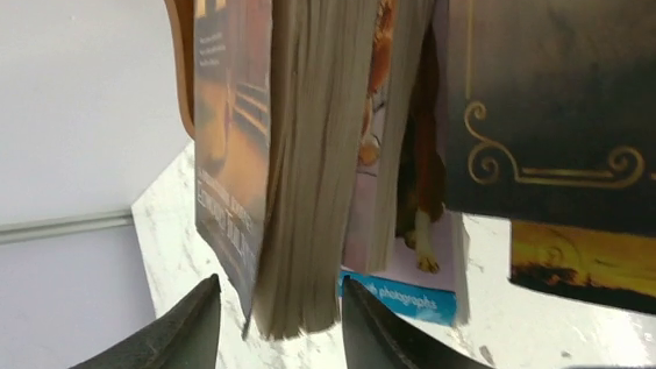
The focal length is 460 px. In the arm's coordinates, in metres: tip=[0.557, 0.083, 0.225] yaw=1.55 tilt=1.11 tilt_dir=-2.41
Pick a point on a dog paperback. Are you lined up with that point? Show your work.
Dog paperback: pixel (416, 178)
Where the gripper would land if it went straight down: (280, 289)
Gap right in the picture: about 0.025 m
Gap up in the picture: about 0.037 m
Picture right, in the arm's axes = (cos(yaw), sin(yaw)) = (cos(1.55), sin(1.55)) = (0.021, 1.000)
Picture up, in the arm's axes = (-sin(yaw), cos(yaw)) = (-1.000, 0.021)
Move = gap right * picture right + gap up * picture up = 0.025 * (0.021, 1.000) + 0.037 * (-1.000, 0.021) = (-0.036, 0.026) m
Target = tip + move = (0.557, 0.083) + (-0.036, 0.026) = (0.521, 0.109) m
Length of the move = sqrt((-0.036)^2 + 0.026^2) = 0.044 m
Lined up (within 0.02 m)? 0.044 >= 0.02, so no
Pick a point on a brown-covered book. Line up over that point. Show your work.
Brown-covered book: pixel (306, 120)
Where the gripper would land if it went straight down: (280, 289)
Gap right in the picture: about 0.010 m
Gap up in the picture: about 0.054 m
Picture right, in the arm's axes = (cos(yaw), sin(yaw)) = (cos(1.55), sin(1.55)) = (0.021, 1.000)
Picture up, in the arm's axes = (-sin(yaw), cos(yaw)) = (-1.000, 0.021)
Move = gap right * picture right + gap up * picture up = 0.010 * (0.021, 1.000) + 0.054 * (-1.000, 0.021) = (-0.054, 0.011) m
Target = tip + move = (0.557, 0.083) + (-0.054, 0.011) = (0.503, 0.094) m
Length of the move = sqrt((-0.054)^2 + 0.011^2) = 0.055 m
Lined up before the move (within 0.02 m)? 0.055 >= 0.02, so no
